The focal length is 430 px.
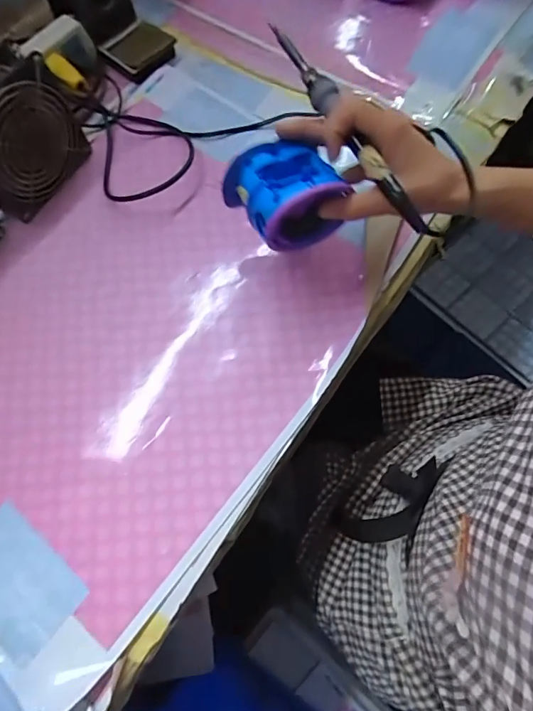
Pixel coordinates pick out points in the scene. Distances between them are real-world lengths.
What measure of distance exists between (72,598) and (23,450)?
5.24 inches

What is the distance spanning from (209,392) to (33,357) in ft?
0.571

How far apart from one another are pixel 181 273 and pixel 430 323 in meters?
0.705

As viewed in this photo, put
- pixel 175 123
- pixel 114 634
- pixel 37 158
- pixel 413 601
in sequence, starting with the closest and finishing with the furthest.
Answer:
pixel 114 634
pixel 413 601
pixel 37 158
pixel 175 123

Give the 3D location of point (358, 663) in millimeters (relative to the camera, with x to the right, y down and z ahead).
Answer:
(95, 318, 443)

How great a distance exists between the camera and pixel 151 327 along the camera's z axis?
42.2 cm

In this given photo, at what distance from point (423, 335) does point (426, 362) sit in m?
0.071

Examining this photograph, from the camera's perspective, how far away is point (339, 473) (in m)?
0.527

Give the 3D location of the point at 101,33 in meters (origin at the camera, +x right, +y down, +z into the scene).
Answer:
(-0.213, -0.417, 0.556)

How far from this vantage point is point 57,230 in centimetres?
46.2

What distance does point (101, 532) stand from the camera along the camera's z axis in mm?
357

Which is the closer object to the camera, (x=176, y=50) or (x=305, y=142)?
(x=305, y=142)

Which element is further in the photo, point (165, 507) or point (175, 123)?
point (175, 123)

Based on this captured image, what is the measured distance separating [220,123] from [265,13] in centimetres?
26.4

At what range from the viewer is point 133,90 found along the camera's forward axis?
530 millimetres

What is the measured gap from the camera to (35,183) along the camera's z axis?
0.452 m

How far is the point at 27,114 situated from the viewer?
40.9cm

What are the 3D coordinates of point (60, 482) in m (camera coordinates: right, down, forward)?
(-0.180, 0.110, 0.373)

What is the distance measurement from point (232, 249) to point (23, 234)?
229mm

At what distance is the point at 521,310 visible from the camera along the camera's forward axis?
2.981 ft

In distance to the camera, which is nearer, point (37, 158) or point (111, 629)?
point (111, 629)

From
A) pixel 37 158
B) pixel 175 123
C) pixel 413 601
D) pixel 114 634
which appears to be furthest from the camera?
pixel 175 123

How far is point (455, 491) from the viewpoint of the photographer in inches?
14.40
